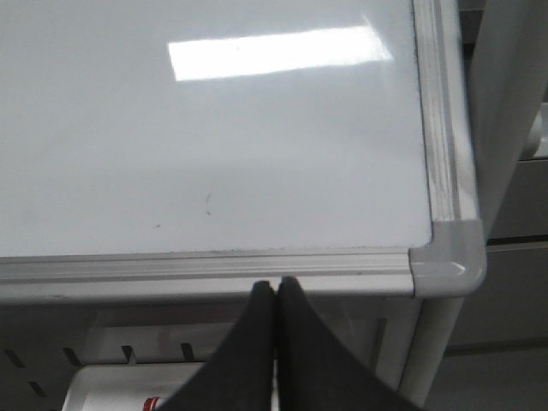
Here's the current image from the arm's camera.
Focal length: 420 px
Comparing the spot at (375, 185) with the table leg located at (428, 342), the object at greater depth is the table leg located at (428, 342).
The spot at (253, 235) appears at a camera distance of 7.2 in.
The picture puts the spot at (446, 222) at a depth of 7.1 in.
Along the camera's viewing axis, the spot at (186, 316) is 7.6 in out.
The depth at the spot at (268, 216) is 7.3 in.
